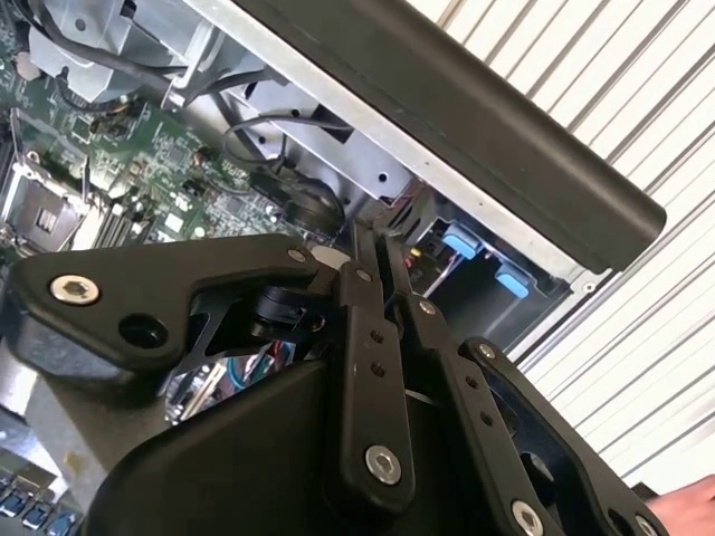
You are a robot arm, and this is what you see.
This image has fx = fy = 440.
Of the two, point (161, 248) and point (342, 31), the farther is point (342, 31).
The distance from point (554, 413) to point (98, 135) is 38.4 cm.
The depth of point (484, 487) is 7.1 cm.
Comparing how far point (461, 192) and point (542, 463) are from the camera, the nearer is point (542, 463).
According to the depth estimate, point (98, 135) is 35.5 cm from the camera.
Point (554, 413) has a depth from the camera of 10.6 cm.
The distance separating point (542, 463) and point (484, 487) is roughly 4.1 cm.
